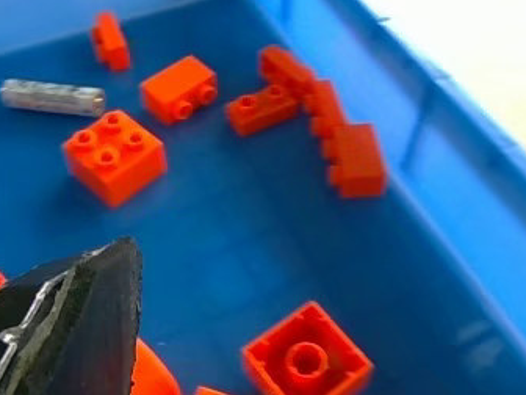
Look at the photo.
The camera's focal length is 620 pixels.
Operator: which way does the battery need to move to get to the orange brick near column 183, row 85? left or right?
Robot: Right
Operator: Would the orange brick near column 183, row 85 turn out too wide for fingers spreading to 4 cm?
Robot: No
